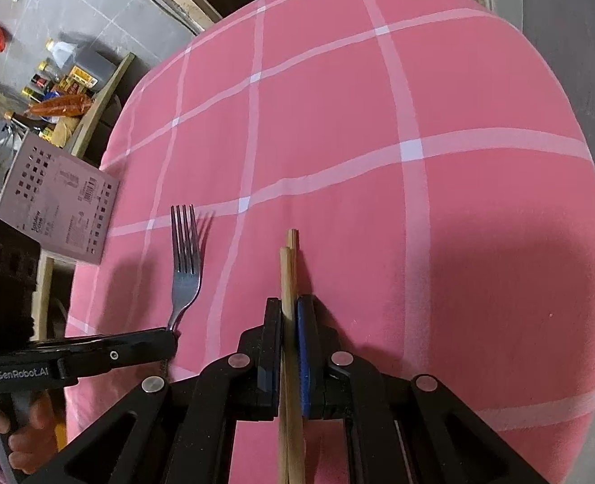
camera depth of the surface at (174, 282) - 160 millimeters
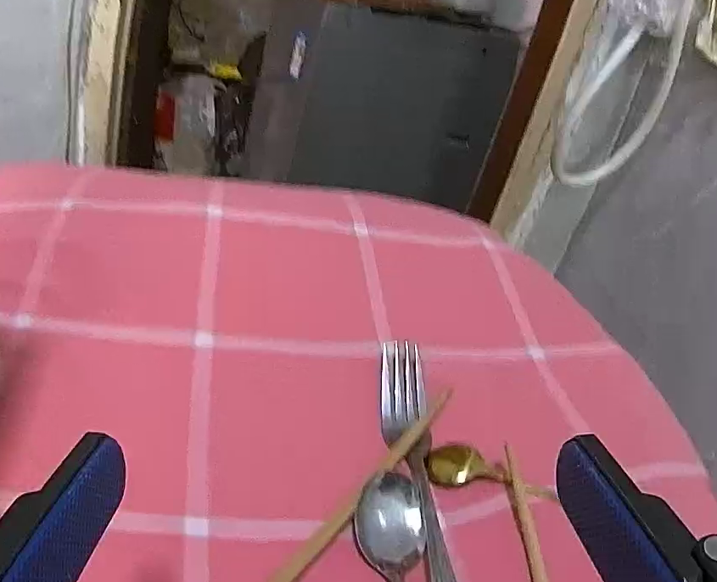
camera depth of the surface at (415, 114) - 1132 millimeters
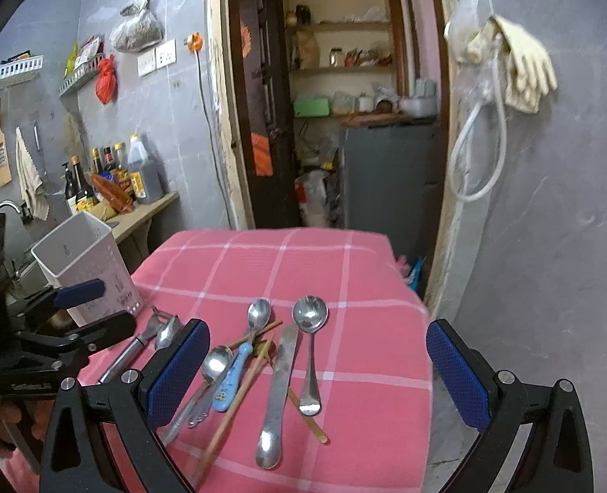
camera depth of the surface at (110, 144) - 768 millimeters
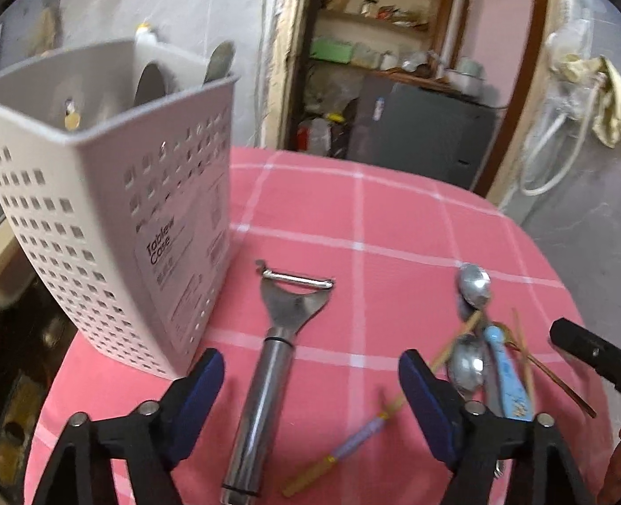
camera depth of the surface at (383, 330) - 178 millimeters
